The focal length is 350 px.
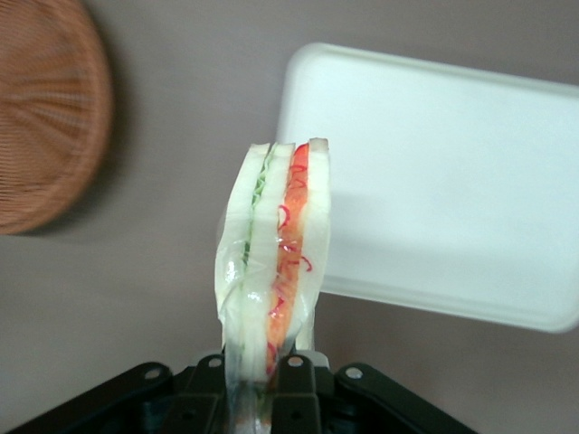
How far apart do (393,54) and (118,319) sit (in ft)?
1.468

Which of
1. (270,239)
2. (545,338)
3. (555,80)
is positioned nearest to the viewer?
(270,239)

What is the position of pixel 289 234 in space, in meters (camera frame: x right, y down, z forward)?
(-0.001, 0.005, 0.134)

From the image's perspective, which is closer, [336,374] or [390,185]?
[336,374]

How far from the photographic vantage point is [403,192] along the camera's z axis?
391mm

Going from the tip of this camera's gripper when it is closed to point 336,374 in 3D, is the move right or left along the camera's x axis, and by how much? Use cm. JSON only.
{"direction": "right", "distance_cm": 2.6}

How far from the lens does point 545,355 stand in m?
0.421

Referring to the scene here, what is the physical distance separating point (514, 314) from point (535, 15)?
32.3 cm

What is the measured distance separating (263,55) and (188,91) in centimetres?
9.0

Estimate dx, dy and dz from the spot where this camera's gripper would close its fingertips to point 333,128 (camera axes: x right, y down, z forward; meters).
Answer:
(0.057, -0.154, 0.218)

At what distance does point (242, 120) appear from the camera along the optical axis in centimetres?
38.6

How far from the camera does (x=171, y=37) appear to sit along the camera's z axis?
372 mm

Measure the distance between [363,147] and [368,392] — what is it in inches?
12.54

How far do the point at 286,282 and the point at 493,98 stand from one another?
0.357 m

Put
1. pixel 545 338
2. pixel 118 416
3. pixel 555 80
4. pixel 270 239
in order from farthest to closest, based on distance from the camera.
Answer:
1. pixel 545 338
2. pixel 555 80
3. pixel 270 239
4. pixel 118 416

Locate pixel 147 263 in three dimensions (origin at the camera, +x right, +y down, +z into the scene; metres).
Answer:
(-0.174, 0.051, 0.423)

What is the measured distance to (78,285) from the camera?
43.2cm

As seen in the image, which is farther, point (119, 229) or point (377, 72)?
point (119, 229)

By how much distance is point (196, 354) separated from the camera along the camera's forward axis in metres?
0.444

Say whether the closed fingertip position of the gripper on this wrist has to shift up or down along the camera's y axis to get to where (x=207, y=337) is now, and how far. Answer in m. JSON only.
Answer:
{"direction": "down", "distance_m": 0.093}

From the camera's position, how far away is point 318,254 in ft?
0.435

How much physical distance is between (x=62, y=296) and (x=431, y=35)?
0.522 metres

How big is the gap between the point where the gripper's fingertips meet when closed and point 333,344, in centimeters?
29.3

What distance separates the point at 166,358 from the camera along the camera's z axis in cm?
44.6

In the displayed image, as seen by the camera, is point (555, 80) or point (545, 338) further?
point (545, 338)

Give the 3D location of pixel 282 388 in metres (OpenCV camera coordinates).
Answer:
(-0.003, 0.048, 0.101)

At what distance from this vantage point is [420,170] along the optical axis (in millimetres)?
386
